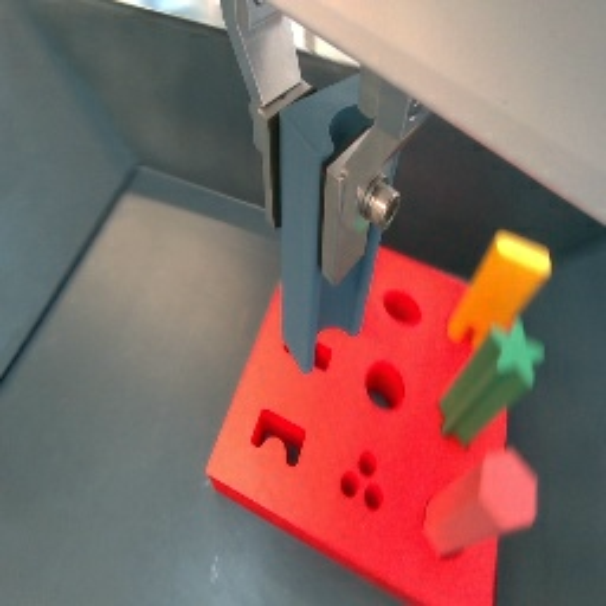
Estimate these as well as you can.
further back: the surface at (36, 408) or the surface at (349, 510)	the surface at (36, 408)
nearest to cam (the surface at (408, 256)|the surface at (602, 318))	the surface at (602, 318)
distance between the surface at (349, 510) and the surface at (408, 256)	26.2cm
depth reading for the surface at (207, 195)	49.2cm
the surface at (422, 282) depth (from camera)	38.6cm
the surface at (247, 564) distance from viewpoint	31.9cm
